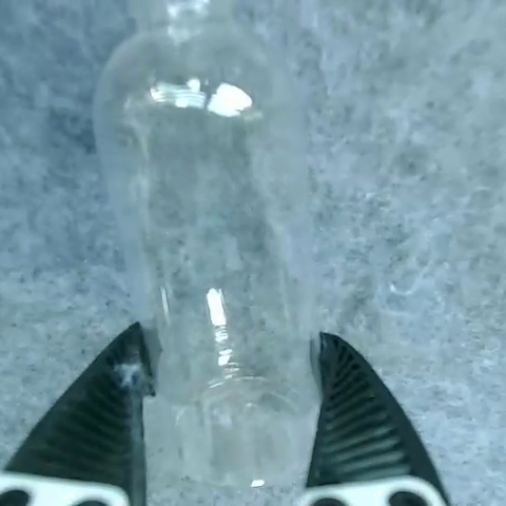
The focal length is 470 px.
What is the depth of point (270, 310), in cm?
12.5
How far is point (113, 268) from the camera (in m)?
0.128
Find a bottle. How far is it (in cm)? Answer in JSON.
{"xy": [199, 131], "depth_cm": 10.7}
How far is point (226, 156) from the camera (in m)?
0.109
